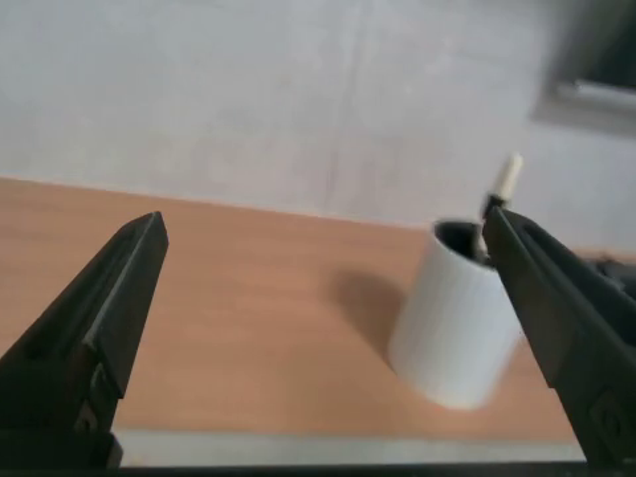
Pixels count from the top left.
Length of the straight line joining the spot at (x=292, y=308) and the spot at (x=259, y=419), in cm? 21.5 cm
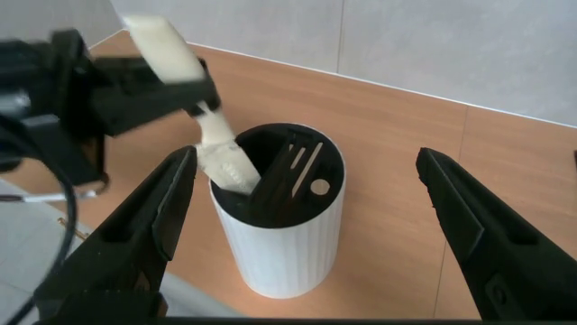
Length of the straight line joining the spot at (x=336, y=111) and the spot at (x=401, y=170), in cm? 21.9 cm
